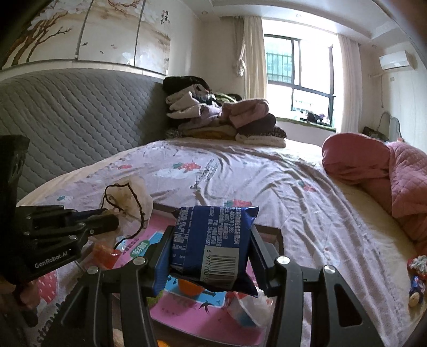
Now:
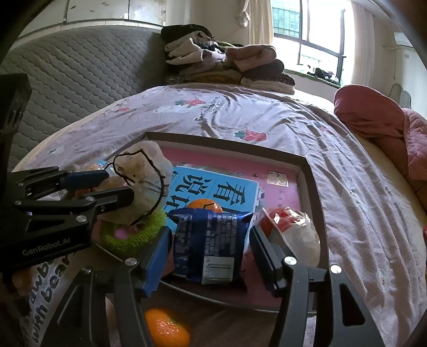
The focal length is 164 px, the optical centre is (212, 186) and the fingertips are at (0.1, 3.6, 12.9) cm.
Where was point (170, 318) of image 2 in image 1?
[168, 345]
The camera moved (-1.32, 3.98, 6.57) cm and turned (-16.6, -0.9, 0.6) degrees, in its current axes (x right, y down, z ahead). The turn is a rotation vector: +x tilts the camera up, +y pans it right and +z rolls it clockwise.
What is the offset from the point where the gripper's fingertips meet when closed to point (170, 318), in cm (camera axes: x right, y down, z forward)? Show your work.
Same point in image 1: (168, 345)
Lens distortion: too large to triangulate
Depth by eye ≈ 8.2 cm
Right of the camera ≈ -2.8 cm
Down from the camera ≈ 8.9 cm
Offset = (right, down, depth) - fingertips = (-2.8, 8.9, 8.2) - (0.1, 3.6, 12.9) = (-2.9, 5.3, -4.7) cm
Would the fingertips close on that exact spot? no
